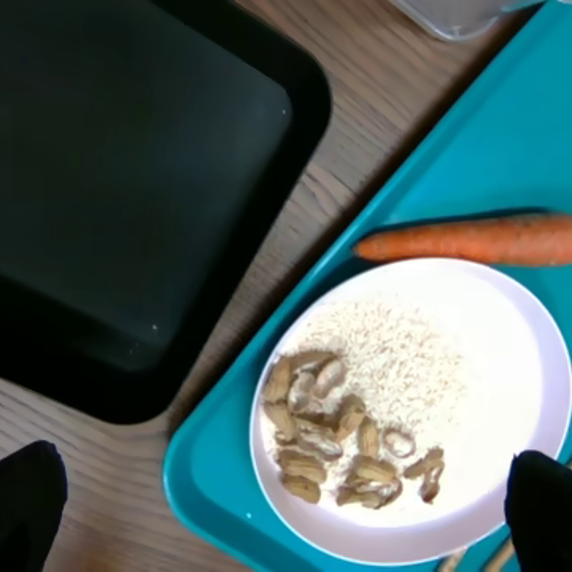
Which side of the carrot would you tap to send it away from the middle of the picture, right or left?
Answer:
left
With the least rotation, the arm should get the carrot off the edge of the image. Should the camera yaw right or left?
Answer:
left
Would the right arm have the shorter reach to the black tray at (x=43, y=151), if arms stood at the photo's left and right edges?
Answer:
no
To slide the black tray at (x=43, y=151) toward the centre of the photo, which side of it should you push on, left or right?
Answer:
left
